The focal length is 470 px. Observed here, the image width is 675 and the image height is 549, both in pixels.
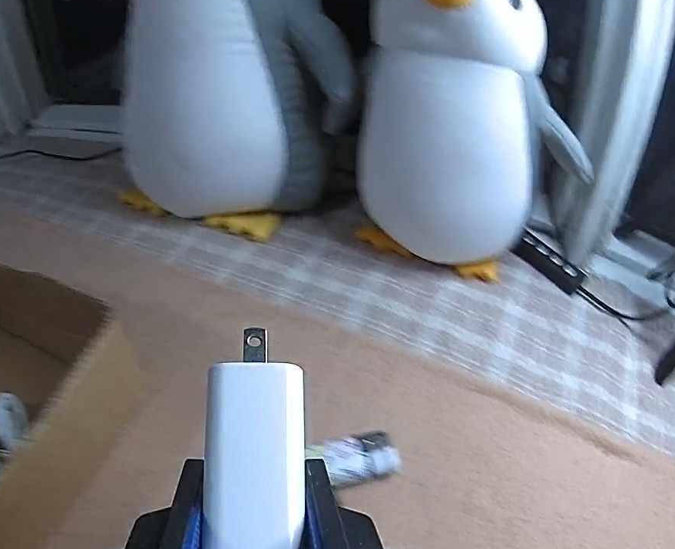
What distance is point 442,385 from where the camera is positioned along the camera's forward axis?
261 mm

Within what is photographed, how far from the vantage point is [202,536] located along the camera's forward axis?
0.09 meters

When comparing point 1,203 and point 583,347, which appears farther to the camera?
point 1,203

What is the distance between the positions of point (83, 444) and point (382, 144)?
24.6cm

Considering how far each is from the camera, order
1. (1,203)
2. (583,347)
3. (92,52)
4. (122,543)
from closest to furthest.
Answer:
(122,543) → (583,347) → (1,203) → (92,52)

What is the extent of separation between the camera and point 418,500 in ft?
0.69

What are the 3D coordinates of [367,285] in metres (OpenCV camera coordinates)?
(0.020, 0.007, 0.323)

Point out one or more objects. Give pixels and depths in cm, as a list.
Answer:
- white charger (254, 454): 9.6 cm
- patterned lighter (358, 454): 21.6 cm

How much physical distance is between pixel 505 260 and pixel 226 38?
254 millimetres

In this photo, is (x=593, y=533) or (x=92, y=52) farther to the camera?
(x=92, y=52)

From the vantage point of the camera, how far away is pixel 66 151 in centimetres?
49.1

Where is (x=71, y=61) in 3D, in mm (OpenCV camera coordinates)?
(-332, -301, 515)

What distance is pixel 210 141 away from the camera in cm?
31.4

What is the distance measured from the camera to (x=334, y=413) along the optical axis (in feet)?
0.81

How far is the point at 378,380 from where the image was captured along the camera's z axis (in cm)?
26.2

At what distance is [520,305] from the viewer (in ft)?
1.04

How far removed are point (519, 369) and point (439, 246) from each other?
9.7 centimetres

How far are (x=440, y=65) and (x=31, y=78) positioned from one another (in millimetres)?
571
